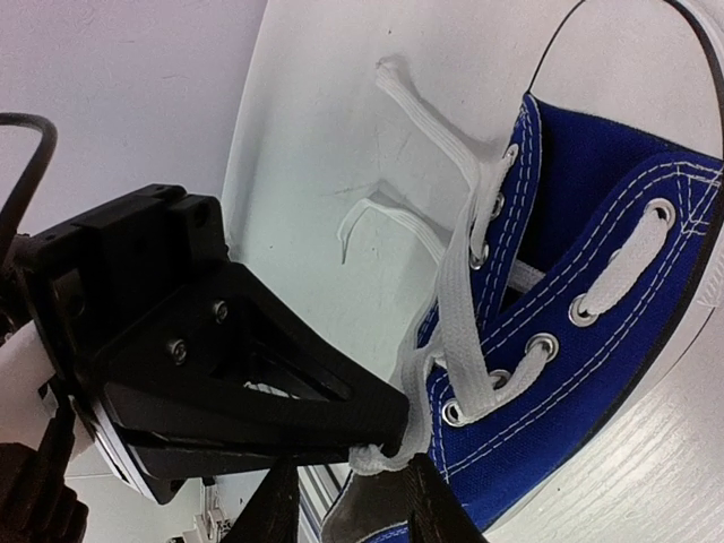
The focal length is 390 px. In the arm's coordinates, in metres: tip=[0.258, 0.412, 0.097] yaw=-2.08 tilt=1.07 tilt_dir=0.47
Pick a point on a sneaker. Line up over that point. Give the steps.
Sneaker: pixel (579, 283)
Going straight down, the gripper lands at: (449, 438)
Offset right in the picture ≈ 0.035 m
Offset up in the picture ≈ 0.047 m
Picture right, in the arm's axes = (cos(yaw), sin(yaw)) = (cos(-2.08), sin(-2.08)) = (-0.487, -0.873)
Picture up, in the arm's axes = (-sin(yaw), cos(yaw)) = (0.873, -0.487)
Move = offset right × picture right + offset up × picture up = 0.035 × (-0.487, -0.873) + 0.047 × (0.873, -0.487) = (0.024, -0.053) m
Target = tip + move = (0.258, 0.412) + (0.024, -0.053) = (0.282, 0.359) m
Distance to move = √(0.024² + (-0.053)²) = 0.058 m
Already lined up (within 0.02 m)? 0.058 ≥ 0.02, so no
